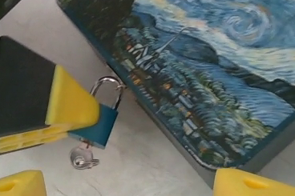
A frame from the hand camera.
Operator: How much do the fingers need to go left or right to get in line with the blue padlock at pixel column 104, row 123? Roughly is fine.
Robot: left 14 millimeters
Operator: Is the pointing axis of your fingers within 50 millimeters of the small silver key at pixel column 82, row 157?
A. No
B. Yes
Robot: A.
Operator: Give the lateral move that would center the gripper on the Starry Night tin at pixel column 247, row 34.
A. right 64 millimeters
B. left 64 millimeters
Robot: A.
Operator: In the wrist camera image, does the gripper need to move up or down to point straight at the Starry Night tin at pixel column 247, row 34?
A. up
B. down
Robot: A.
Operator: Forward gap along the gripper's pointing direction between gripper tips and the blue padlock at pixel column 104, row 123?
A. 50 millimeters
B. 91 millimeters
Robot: B.
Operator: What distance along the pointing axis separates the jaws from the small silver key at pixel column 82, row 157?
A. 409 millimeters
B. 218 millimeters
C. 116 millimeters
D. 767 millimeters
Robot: C.
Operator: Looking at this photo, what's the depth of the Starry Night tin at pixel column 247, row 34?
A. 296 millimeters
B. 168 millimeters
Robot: B.
